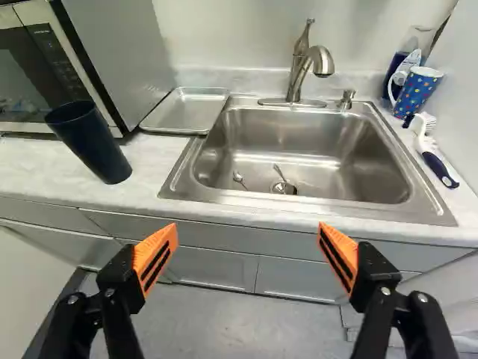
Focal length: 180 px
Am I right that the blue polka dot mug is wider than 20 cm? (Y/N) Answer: N
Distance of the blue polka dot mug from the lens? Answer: 50.7 cm
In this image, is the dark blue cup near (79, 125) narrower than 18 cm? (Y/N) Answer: Y
